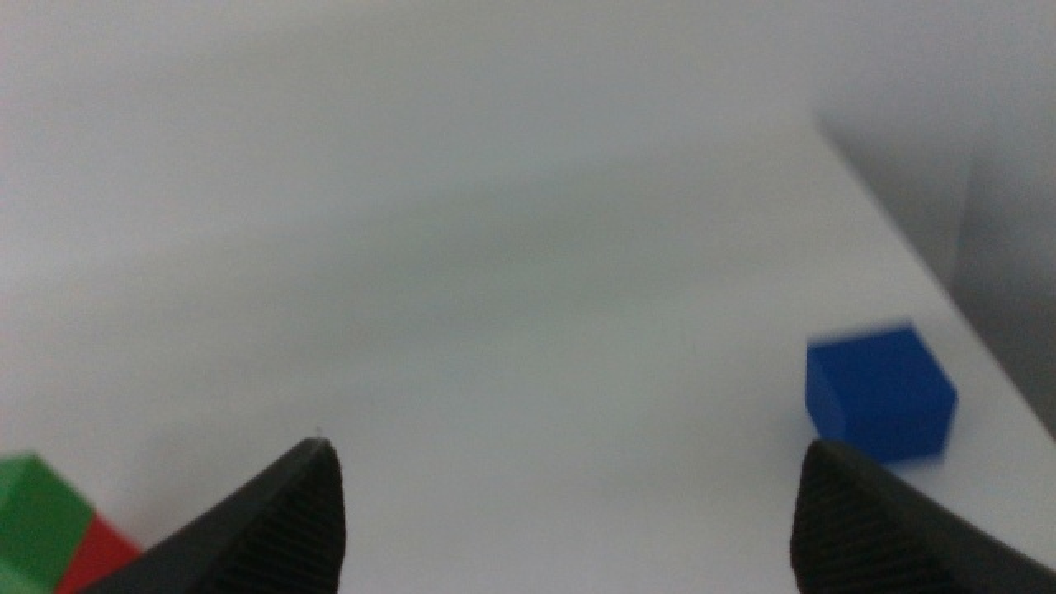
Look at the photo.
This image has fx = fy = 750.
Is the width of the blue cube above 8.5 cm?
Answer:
no
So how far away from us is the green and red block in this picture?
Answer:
33.6 cm
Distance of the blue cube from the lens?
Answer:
32.4 cm
